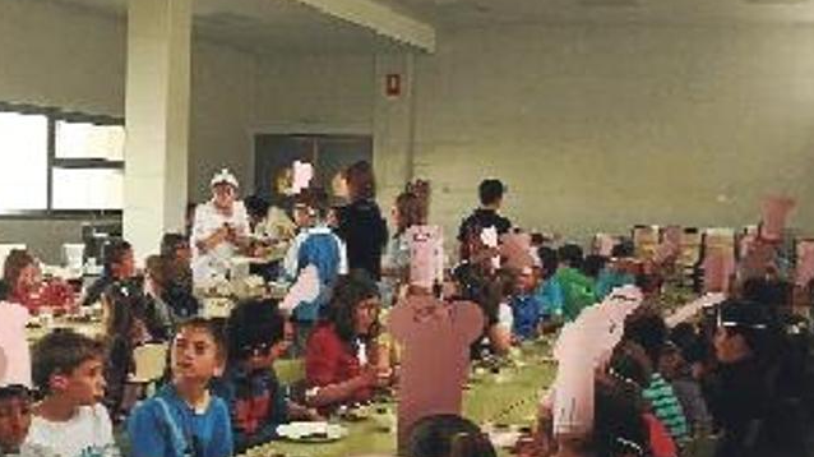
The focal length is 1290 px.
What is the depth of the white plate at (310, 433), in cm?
402.0
